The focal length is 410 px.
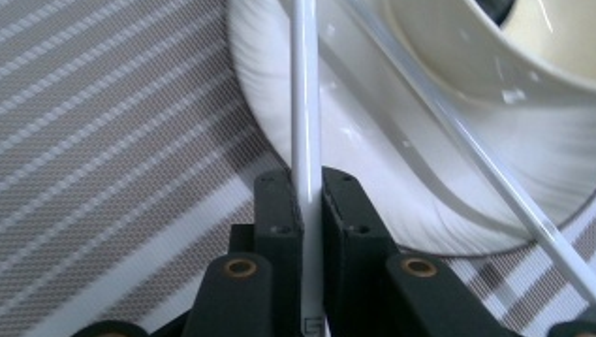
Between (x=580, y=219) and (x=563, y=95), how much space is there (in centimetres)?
10.9

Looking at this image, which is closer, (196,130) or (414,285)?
(414,285)

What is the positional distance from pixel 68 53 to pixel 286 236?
0.137 m

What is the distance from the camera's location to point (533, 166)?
0.195 m

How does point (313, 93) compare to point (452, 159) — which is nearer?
point (313, 93)

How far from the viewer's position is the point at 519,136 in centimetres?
20.1

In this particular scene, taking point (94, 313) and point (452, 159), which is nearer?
point (94, 313)

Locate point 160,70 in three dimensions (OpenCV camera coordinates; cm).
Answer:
(-5.8, -4.1, 16.9)

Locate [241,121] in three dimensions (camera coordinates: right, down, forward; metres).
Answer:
(-0.024, -0.020, 0.175)

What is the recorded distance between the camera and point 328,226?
0.291ft

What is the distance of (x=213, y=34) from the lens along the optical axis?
0.584 ft

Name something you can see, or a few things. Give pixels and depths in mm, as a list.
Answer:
- white chopstick [303, 95]: 111 mm

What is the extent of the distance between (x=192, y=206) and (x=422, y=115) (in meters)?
0.109

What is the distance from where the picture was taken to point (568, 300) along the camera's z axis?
20.4 cm

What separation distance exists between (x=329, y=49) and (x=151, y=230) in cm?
10.8

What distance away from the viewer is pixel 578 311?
0.204 metres

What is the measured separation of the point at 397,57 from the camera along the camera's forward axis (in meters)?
0.164

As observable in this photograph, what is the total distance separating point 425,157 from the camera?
7.36 inches
